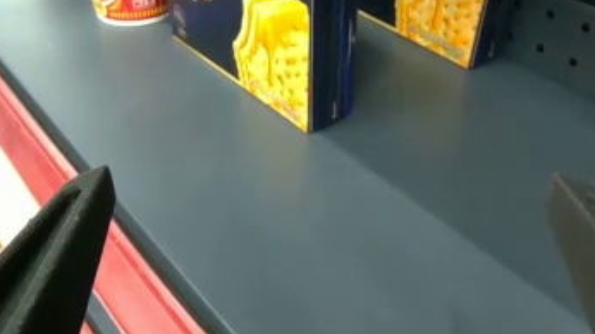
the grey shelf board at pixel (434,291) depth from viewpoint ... 27.8 centimeters
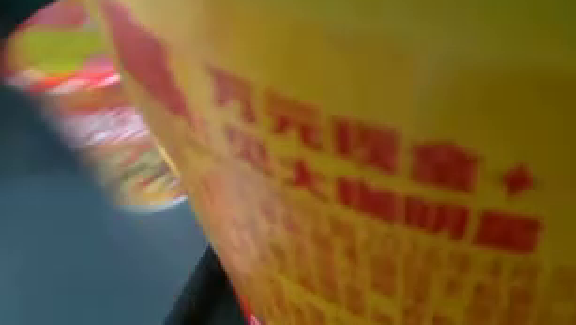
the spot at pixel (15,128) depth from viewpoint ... 45.7 centimeters
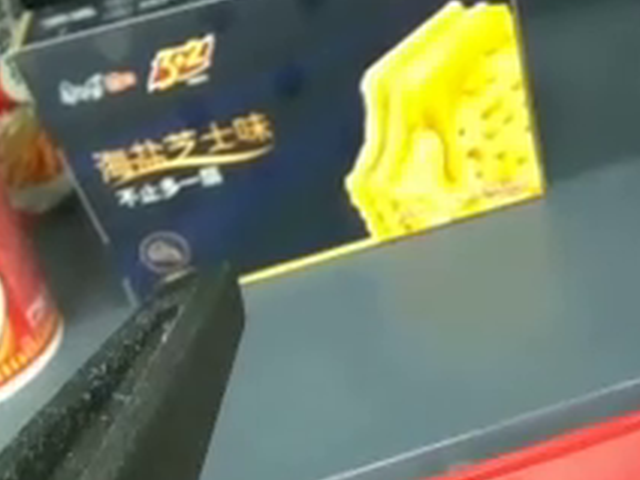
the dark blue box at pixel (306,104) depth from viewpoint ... 35.2 centimeters
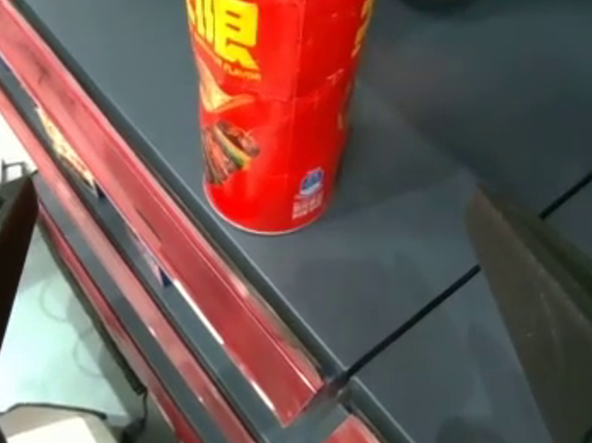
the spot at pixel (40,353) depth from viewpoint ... 115.3 centimeters
